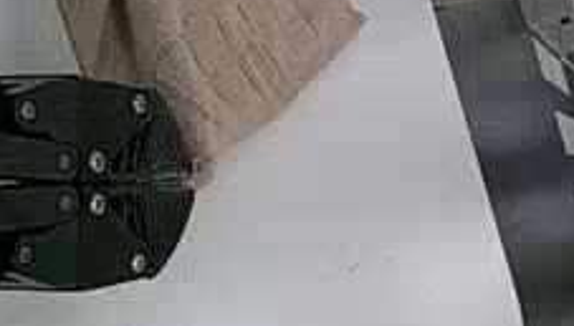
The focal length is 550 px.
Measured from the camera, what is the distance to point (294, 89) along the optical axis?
384 millimetres

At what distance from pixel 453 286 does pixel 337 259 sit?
170mm

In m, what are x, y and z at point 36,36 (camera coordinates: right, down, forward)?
(-0.112, -0.057, 0.272)

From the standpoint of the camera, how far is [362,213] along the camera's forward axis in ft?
1.317

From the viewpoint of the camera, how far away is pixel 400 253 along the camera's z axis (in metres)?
0.423

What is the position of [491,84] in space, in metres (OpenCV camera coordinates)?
(1.613, -0.623, 4.154)

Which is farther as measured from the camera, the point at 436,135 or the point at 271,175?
the point at 436,135

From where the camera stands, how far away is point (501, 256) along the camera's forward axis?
1.926 feet

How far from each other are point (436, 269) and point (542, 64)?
22.203 ft

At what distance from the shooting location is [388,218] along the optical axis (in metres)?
0.427

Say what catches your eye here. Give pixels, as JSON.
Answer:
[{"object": "towel", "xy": [249, 31]}]

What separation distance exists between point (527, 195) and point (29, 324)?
14.204 ft

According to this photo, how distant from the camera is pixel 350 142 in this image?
0.420 metres

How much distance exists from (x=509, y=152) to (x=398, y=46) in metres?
3.820

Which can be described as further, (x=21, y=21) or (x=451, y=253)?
(x=451, y=253)

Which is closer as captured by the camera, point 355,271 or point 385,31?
point 355,271

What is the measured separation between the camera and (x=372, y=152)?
1.441ft

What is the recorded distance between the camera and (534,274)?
3633 mm
